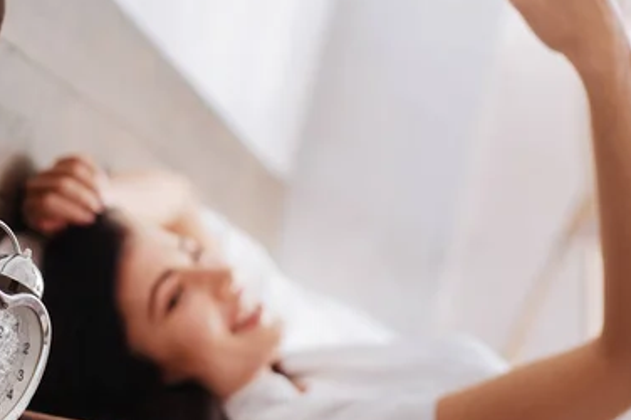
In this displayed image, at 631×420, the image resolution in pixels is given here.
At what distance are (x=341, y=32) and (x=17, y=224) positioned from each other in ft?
6.68

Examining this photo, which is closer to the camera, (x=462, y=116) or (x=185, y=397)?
(x=185, y=397)

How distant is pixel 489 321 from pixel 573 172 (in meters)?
0.46

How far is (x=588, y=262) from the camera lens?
284 centimetres

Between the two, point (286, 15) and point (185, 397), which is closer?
point (185, 397)

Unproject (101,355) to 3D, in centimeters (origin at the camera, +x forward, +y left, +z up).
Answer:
(119, 22, -15)

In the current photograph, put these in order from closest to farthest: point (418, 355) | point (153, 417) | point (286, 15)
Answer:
1. point (153, 417)
2. point (418, 355)
3. point (286, 15)

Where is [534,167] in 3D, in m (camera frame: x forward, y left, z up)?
(3.18, -0.59, 0.12)

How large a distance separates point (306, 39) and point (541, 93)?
68 centimetres

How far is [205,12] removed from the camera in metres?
2.11

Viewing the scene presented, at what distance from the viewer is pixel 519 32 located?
323 cm

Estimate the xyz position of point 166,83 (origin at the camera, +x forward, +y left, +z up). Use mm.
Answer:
(1766, 227, 194)

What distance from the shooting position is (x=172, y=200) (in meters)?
1.56

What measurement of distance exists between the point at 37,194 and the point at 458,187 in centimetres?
190

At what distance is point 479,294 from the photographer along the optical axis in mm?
3154

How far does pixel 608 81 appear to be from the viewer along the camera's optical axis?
3.78ft

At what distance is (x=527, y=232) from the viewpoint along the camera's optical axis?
3150 millimetres

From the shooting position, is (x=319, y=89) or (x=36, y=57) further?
(x=319, y=89)

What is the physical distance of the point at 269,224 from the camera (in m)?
2.79

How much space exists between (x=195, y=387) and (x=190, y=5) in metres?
0.95

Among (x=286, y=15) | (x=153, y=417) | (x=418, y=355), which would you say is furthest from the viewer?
(x=286, y=15)

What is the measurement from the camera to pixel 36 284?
0.74m

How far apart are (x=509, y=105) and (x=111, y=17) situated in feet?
6.16
